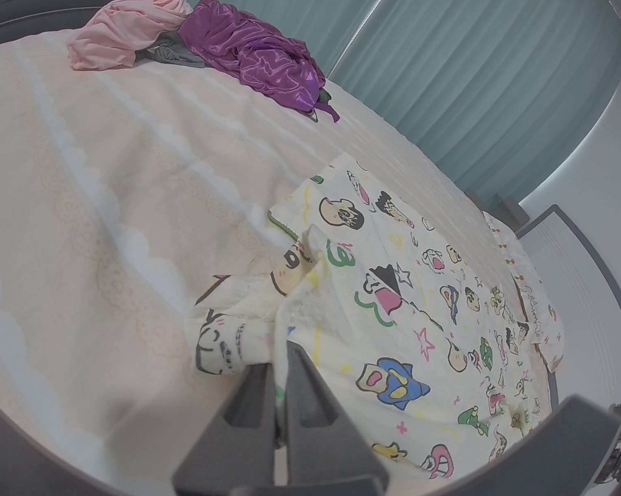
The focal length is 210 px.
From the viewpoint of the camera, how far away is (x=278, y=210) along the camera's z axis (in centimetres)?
15.9

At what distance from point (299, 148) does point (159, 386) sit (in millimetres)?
261

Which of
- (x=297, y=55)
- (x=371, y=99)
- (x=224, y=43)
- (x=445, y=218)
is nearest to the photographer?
(x=224, y=43)

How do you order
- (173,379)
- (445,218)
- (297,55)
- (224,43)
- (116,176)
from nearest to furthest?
1. (173,379)
2. (116,176)
3. (224,43)
4. (297,55)
5. (445,218)

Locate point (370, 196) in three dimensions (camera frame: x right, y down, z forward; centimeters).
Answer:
(7.6, -6.4, 26.0)

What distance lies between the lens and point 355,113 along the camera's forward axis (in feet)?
1.985

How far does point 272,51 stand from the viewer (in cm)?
28.4

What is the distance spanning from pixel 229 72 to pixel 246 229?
358 millimetres

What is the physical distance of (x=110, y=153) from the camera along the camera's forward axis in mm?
98

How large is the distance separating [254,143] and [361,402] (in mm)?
224

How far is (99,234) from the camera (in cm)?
7.3

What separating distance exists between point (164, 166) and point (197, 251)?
74 millimetres

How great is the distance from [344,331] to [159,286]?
9.2 centimetres

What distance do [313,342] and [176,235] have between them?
91 mm

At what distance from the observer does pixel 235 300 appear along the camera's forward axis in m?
0.093

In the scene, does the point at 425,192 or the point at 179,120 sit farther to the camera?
the point at 425,192

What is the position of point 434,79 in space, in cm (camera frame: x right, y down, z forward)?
(81.2, -101.9, 99.9)

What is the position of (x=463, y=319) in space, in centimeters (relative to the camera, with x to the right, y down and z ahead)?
(19.3, 9.0, 23.3)

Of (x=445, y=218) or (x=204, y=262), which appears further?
(x=445, y=218)

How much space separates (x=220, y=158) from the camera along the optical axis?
0.519 feet

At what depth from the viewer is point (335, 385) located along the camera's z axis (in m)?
0.089

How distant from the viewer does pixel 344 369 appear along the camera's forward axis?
0.093 meters

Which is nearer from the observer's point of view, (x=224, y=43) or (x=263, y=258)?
(x=263, y=258)
